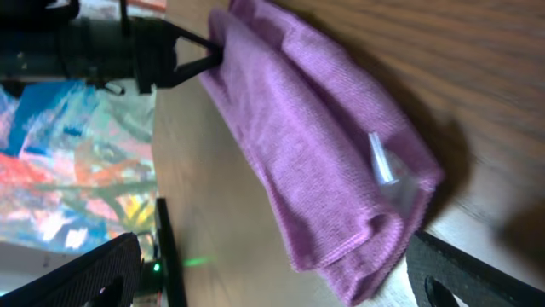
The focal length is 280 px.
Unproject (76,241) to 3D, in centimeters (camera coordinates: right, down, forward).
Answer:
(-102.6, 47.3, 144.8)

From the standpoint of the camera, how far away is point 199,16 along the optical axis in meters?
0.45

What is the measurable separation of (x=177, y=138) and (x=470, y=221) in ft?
1.78

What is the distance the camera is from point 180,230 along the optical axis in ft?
1.75

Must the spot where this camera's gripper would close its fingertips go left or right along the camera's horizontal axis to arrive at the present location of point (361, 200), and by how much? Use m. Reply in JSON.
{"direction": "right", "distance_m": 0.041}

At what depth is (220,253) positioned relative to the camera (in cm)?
33.7

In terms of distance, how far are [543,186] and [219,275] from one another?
0.33 m

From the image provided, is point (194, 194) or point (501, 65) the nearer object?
point (501, 65)

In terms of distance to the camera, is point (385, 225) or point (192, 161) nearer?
point (385, 225)

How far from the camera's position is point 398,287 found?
0.430 feet

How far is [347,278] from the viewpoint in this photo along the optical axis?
5.96 inches

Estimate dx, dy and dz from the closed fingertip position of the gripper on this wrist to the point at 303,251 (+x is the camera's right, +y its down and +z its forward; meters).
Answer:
(0.022, 0.029, 0.082)

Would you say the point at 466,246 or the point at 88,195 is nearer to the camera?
the point at 466,246

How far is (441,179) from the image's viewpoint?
11.3cm

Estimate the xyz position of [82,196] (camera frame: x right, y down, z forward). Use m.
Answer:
(-0.903, 0.213, 1.317)

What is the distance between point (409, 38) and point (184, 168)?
45.4cm

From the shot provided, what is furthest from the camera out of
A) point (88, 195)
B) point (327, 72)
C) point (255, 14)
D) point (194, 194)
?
point (88, 195)

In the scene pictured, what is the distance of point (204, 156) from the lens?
1.311 feet

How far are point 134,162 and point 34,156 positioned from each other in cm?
37.4

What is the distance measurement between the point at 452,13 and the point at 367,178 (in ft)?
0.25

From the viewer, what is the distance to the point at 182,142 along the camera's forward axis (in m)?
0.53

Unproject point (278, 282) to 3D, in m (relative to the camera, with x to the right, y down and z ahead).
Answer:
(0.007, 0.104, 0.220)

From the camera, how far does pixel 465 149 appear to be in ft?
0.35

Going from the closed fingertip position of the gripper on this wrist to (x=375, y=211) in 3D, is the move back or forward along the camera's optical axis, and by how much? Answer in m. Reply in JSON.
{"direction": "forward", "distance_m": 0.025}

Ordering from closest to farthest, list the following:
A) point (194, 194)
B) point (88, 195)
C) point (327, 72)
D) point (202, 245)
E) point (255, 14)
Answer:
point (327, 72) < point (255, 14) < point (202, 245) < point (194, 194) < point (88, 195)

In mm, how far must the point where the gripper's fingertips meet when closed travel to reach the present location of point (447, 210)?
75

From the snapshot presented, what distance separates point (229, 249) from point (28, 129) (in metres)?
1.18
